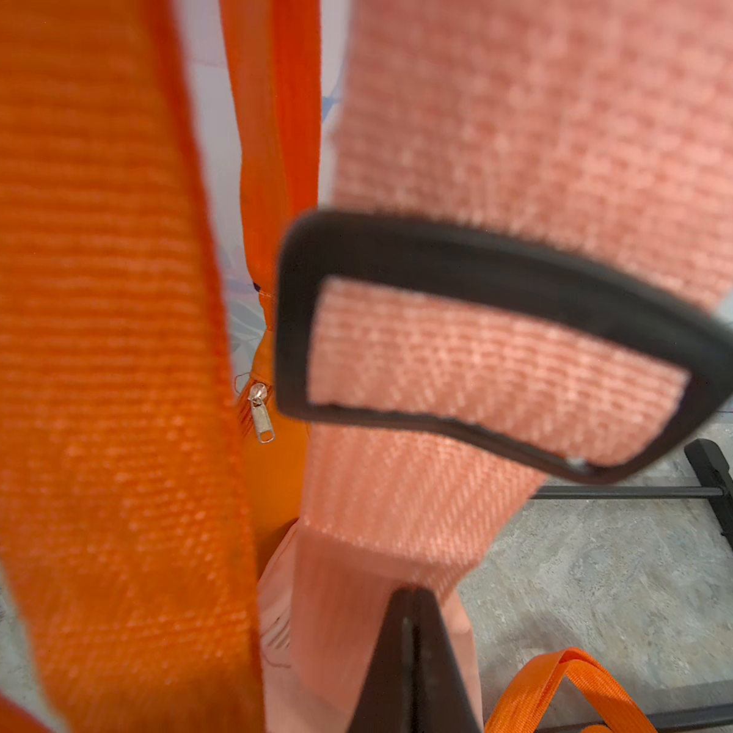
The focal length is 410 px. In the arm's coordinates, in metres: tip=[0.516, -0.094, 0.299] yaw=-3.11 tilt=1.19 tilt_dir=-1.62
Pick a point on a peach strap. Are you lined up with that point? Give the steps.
Peach strap: pixel (533, 127)
Going straight down, the gripper lands at: (337, 703)
Error right in the picture ≈ -0.004 m
Error up in the picture ≈ 0.025 m
Picture right, in the arm's axes = (cos(yaw), sin(yaw)) = (cos(-3.11), sin(-3.11)) = (-1.000, -0.032)
Picture up, in the arm's axes = (-sin(yaw), cos(yaw)) = (0.032, -1.000)
Move = error right * picture right + error up * picture up = -0.004 * (-1.000, -0.032) + 0.025 * (0.032, -1.000) = (0.005, -0.025) m
New position = tip + move = (0.516, -0.094) + (0.005, -0.025) = (0.521, -0.119) m
Distance to move = sqrt(0.005^2 + (-0.025)^2) = 0.025 m
Lined up (within 0.02 m)? 0.025 >= 0.02, so no
